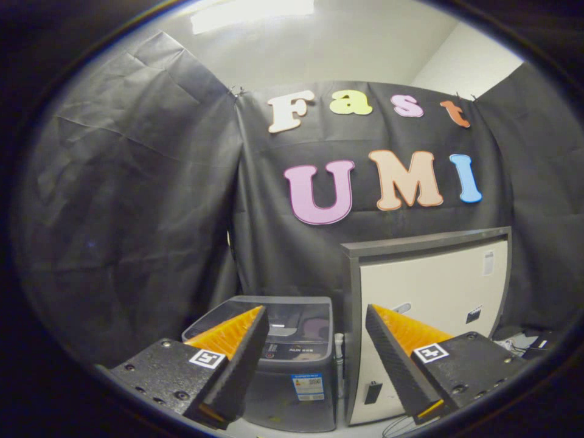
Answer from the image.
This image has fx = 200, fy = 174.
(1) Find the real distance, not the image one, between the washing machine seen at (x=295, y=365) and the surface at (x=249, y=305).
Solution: 35.6 centimetres
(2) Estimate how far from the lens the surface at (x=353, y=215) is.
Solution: 75.5 centimetres
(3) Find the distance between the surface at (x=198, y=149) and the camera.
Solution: 71.3 centimetres
